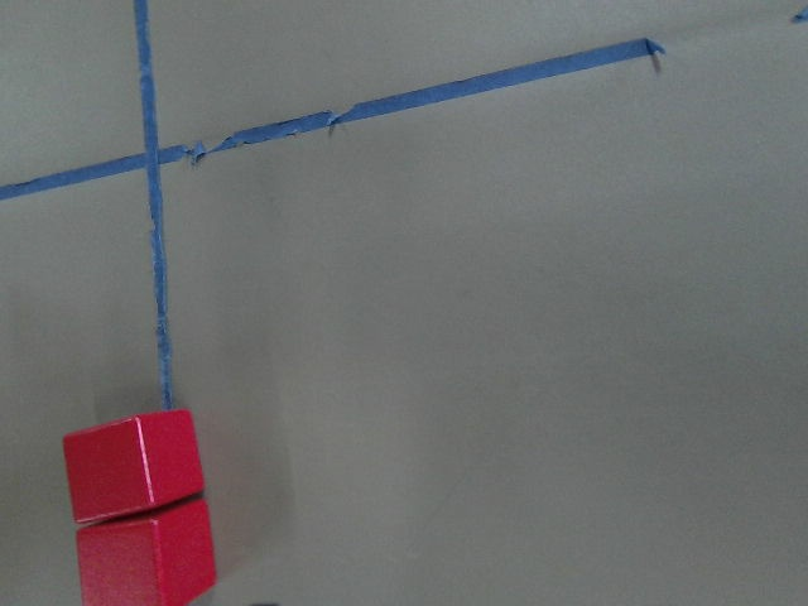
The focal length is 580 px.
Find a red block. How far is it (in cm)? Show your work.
Position in the image: (135, 463)
Edge pixels: (123, 419), (141, 512)
Size in pixels = √((141 − 123)² + (512 − 419)²) = 95 px
Real size ≈ 5.0 cm
Distance = focal length × real size / size in pixels = 580 × 5.0 / 95 = 30.5 cm
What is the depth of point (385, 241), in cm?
34.3
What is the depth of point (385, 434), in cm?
33.2
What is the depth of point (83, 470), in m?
0.315
